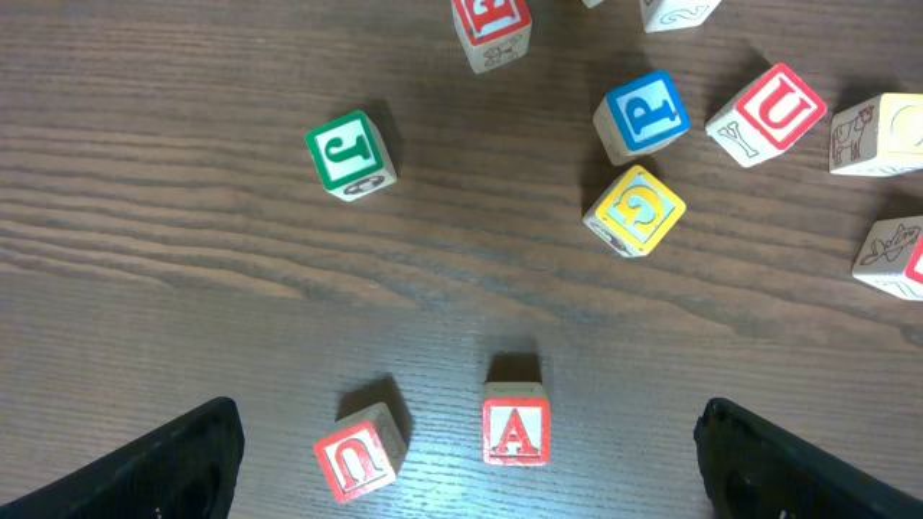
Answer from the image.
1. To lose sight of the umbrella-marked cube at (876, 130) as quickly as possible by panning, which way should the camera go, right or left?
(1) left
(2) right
(1)
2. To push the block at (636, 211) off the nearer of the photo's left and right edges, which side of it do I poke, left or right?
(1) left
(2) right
(1)
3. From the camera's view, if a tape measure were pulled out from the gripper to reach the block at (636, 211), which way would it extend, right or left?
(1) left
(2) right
(2)
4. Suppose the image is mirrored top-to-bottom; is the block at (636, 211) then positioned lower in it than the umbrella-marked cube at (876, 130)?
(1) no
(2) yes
(1)
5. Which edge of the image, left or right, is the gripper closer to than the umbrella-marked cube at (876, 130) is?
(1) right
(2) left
(2)
